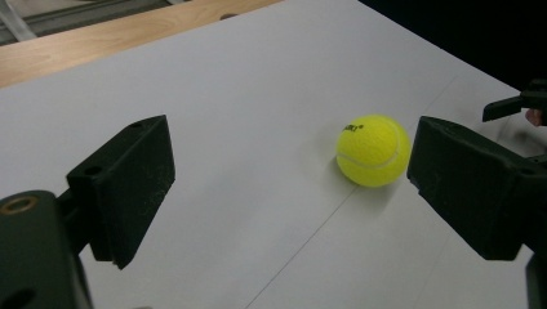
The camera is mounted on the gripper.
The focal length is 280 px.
Q: In the actual world, point (385, 222) is how far from the tennis ball located at (373, 151)? Tell me briefly.
A: 73 mm
Q: From the camera's viewpoint, is the tennis ball located at (373, 151) closer in than point (225, 295)? Yes or no?
A: no
Q: Find the depth of point (315, 40). Tell me briefly.
A: It's 431 mm away.
Q: I need the actual distance from point (528, 122) to point (315, 40), not the on-screen one. Tell me briefly.
A: approx 339 mm
Q: Point (400, 292) — depth? Tell me briefly.
A: Around 221 mm.
Q: Is it the case that point (385, 222) is closer to the camera than point (528, 122)? Yes or no?
A: yes
Q: Q: distance between point (201, 28) and point (400, 292)? Tell me briefly.
A: Estimated: 393 mm.
Q: Can you tell me whether point (350, 115) or point (201, 28) is closer to the camera? Tell me briefly.
A: That's point (350, 115).
